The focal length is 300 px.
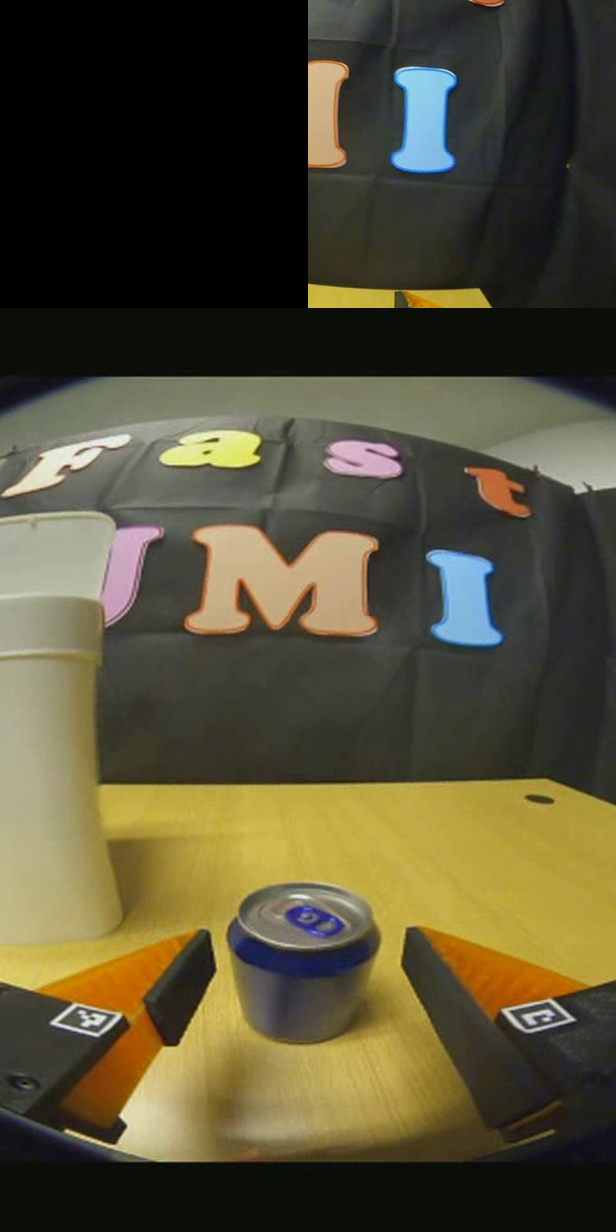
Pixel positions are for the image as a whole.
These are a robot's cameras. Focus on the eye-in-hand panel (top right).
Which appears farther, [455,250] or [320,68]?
[455,250]

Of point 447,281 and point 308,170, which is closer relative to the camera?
point 308,170

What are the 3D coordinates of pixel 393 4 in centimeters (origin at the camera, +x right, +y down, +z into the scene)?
(-13.8, -46.5, 71.8)

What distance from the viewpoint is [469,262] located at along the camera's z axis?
0.814 m

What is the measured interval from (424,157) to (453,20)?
0.438 metres

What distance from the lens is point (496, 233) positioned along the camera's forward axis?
32.88 inches

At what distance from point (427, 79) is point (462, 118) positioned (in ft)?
0.456

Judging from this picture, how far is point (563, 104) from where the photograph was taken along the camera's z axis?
91.4 cm

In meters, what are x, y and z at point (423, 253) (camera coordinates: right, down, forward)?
(-0.092, 0.300, 0.764)

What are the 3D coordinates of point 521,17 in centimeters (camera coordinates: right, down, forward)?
(22.7, -46.5, 84.1)

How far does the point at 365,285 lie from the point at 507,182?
1.668 feet

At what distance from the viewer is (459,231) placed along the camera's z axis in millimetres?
792

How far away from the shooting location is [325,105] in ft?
2.193

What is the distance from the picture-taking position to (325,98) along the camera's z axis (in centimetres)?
66.8

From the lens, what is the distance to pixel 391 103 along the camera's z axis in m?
0.718

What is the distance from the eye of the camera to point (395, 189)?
73.0 centimetres

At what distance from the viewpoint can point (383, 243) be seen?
728 millimetres

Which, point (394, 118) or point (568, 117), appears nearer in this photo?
point (394, 118)

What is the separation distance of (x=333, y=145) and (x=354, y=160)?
0.068 m

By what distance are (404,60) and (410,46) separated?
0.048 metres

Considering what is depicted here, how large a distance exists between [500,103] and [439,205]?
34.7cm
